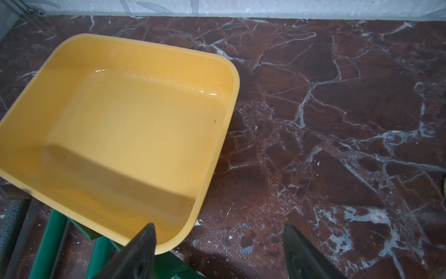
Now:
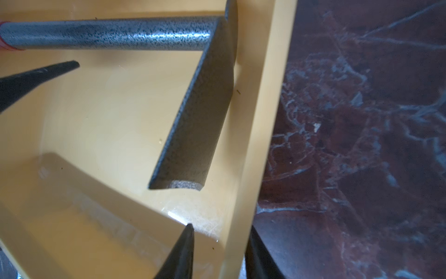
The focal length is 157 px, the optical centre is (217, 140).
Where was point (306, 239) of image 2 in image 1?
[253, 178]
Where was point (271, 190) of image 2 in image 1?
[237, 156]
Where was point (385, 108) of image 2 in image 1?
[280, 121]
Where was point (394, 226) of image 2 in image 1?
[286, 166]
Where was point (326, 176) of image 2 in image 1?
[260, 148]
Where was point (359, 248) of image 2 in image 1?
[275, 178]
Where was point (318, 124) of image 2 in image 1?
[257, 126]
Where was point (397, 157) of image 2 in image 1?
[285, 139]
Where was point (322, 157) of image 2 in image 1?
[259, 140]
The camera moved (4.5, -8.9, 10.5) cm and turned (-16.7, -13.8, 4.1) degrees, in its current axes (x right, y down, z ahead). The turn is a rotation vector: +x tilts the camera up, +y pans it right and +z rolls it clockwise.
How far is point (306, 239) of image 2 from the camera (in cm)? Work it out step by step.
In image 1: (253, 178)
Lens distortion: small, but non-square pixels can throw off triangulation
Depth by eye ≈ 11.7 cm
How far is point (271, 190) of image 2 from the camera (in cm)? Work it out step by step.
In image 1: (237, 156)
Lens distortion: small
With the camera's turn undone = (237, 156) rotated by (16.7, 13.8, -4.1) degrees = (278, 106)
Disparity in y = 106 − 190 = -84 px
Pixels from centre = 106 − 140 = -34 px
Depth = (focal length × move down − pixels from centre × move ahead) / disparity = (157 × (-8.9) − (-34) × 10.5) / (-84) = (-1397.3 − (-357)) / (-84) = -1040.3 / (-84) = 12.4 cm
